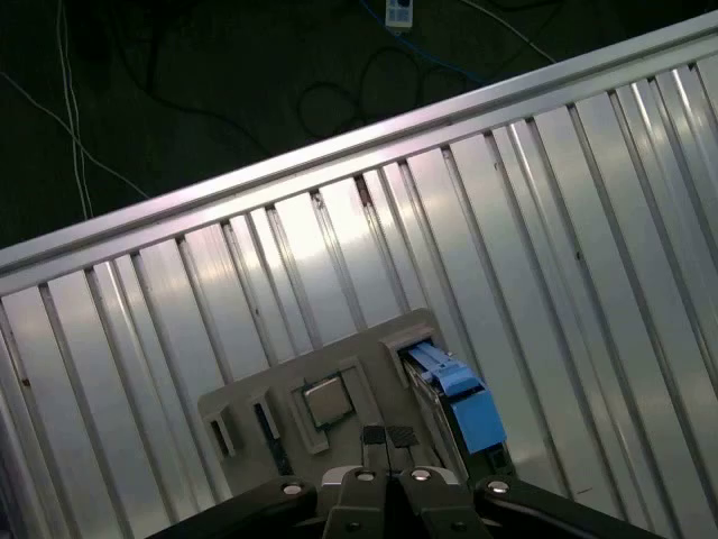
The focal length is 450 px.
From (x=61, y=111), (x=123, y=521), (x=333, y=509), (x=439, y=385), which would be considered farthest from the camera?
(x=61, y=111)

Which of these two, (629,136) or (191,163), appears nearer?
(629,136)

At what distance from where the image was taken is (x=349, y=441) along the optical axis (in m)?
0.364

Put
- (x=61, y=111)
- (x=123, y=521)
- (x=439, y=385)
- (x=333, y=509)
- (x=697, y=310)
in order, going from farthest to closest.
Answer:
1. (x=61, y=111)
2. (x=697, y=310)
3. (x=123, y=521)
4. (x=439, y=385)
5. (x=333, y=509)

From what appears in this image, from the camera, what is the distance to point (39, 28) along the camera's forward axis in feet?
3.909

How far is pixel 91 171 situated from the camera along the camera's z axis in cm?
119.2

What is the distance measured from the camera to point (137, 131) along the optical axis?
3.927ft

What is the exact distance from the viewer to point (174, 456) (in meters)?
0.368

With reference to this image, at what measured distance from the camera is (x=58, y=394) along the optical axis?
1.201ft

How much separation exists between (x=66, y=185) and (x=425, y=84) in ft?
3.346

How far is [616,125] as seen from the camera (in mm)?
393

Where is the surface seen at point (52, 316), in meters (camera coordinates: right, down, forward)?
(-0.257, 0.035, 0.372)

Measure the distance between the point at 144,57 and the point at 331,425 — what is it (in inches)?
48.44

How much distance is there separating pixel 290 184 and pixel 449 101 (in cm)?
15.7

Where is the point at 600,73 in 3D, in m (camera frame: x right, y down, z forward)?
(0.220, -0.181, 0.397)

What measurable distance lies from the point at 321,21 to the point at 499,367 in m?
1.168

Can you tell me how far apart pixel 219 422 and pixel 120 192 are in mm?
1058

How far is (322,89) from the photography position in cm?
122.1

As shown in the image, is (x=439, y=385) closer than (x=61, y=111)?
Yes

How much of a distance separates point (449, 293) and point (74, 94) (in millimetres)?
1274

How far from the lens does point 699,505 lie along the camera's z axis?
1.259 ft

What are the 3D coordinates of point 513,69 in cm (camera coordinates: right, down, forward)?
(44.6, -58.4, 125.6)

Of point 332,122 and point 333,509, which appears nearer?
point 333,509
